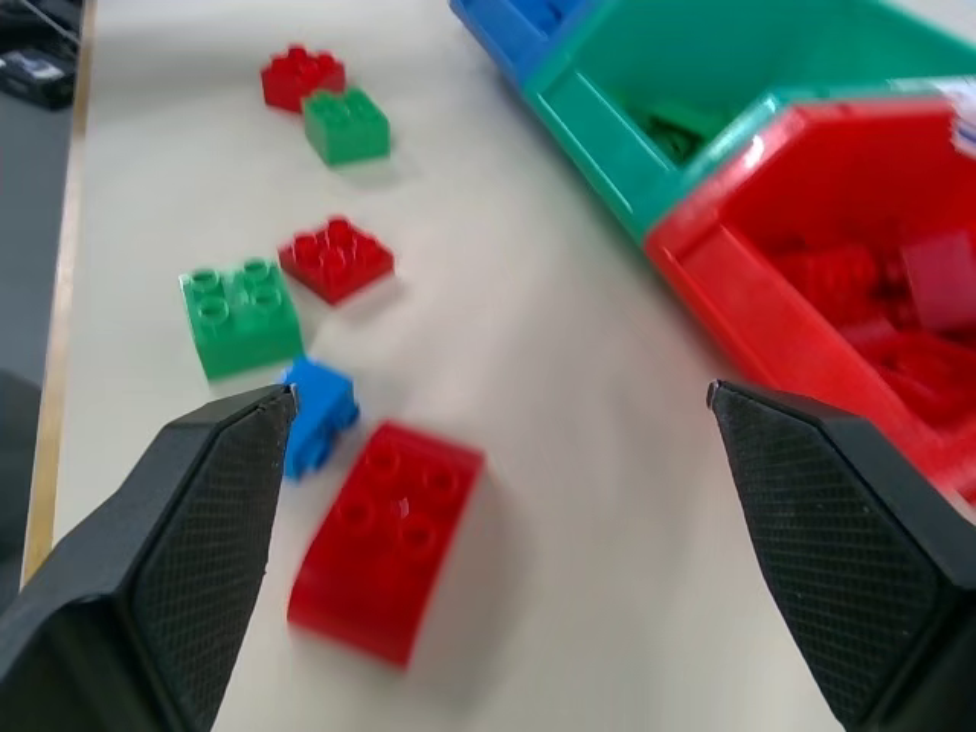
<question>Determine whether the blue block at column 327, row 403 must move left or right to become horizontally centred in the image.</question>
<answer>Right</answer>
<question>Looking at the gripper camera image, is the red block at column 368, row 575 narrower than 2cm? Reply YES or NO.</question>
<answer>NO</answer>
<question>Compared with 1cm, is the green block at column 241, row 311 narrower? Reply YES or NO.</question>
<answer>NO</answer>
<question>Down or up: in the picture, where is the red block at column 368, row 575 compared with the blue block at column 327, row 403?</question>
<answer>Down</answer>
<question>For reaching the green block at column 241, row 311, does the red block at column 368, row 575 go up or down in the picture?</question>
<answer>Up</answer>
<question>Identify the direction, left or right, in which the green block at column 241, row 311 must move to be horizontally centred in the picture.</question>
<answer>Right</answer>
